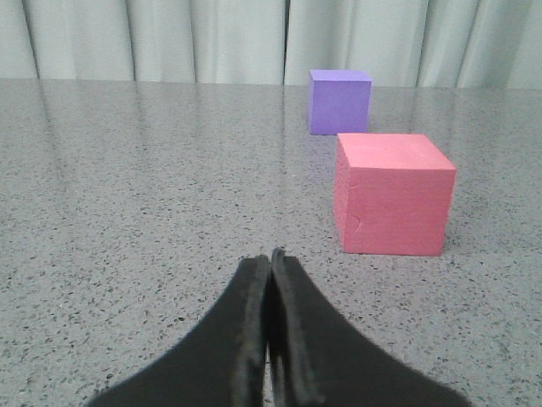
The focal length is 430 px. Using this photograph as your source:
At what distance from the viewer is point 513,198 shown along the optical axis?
349 mm

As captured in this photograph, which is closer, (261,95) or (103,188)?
(103,188)

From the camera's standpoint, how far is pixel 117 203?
327mm

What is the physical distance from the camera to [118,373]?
0.192 m

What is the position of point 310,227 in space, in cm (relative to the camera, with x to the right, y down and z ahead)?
(2.7, 1.7, 29.9)

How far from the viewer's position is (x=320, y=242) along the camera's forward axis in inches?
11.15

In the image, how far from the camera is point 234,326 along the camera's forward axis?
81 mm

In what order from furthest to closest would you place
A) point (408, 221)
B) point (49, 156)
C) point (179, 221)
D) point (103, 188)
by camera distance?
point (49, 156)
point (103, 188)
point (179, 221)
point (408, 221)

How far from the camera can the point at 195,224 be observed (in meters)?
0.303

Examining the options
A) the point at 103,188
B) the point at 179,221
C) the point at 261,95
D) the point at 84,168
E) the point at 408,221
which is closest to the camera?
the point at 408,221

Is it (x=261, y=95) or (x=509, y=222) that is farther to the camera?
(x=261, y=95)

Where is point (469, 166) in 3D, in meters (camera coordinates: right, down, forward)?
(0.183, -0.034, 0.404)

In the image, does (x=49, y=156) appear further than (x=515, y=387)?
Yes

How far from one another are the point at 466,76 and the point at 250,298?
683 millimetres

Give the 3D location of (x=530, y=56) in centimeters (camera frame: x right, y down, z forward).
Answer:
(39.0, -22.2, 65.8)

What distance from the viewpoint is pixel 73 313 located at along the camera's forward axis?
0.224 meters

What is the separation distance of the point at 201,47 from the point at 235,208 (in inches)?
16.73

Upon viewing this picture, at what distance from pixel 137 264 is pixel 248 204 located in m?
0.098

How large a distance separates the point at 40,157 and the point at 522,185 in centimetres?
42.7

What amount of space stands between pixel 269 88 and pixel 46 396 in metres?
0.543

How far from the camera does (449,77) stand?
67.2cm

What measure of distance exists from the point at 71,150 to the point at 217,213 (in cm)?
19.5

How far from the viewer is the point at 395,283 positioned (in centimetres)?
25.1
